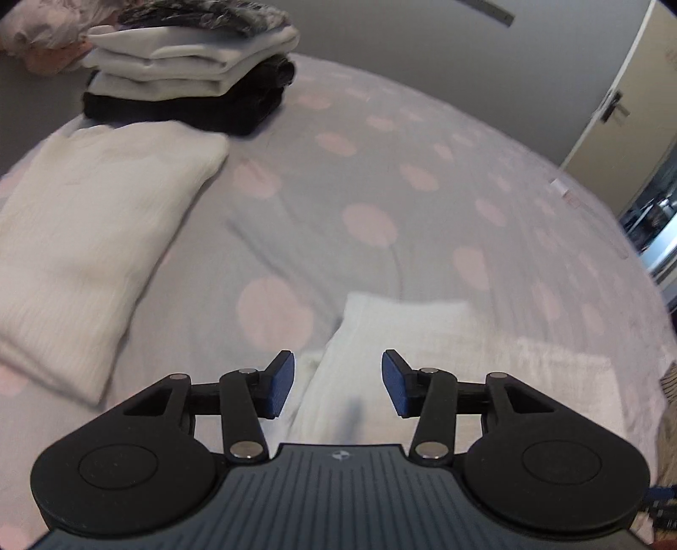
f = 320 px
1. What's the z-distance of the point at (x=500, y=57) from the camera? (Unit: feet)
4.3 ft
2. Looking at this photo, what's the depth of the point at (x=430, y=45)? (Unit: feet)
4.4 ft
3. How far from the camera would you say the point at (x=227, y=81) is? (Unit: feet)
1.1 ft
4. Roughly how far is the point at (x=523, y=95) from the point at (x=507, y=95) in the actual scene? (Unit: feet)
0.4 ft
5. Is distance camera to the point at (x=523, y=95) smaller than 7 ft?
yes
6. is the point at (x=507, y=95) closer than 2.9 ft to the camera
no
